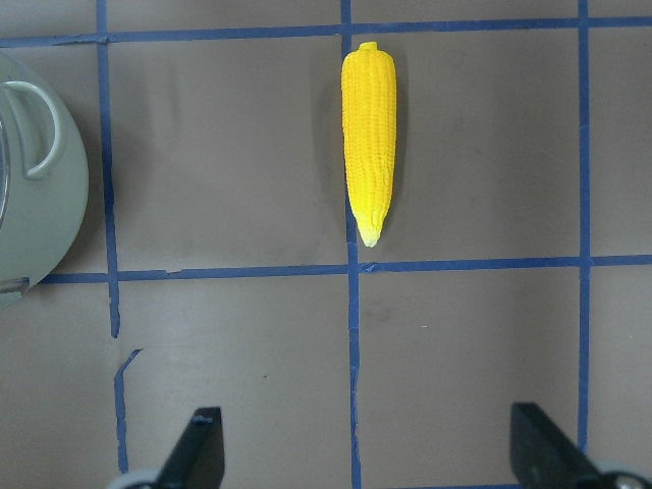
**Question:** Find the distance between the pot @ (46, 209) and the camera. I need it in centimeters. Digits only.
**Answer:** 38.3

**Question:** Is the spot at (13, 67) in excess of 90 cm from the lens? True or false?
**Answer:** False.

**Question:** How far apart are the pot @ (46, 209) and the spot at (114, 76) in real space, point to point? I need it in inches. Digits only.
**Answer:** 6.4

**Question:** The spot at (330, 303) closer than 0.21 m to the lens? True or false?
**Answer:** False.

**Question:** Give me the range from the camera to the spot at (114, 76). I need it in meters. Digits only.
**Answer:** 0.467

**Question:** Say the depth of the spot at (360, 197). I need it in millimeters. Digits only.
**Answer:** 440

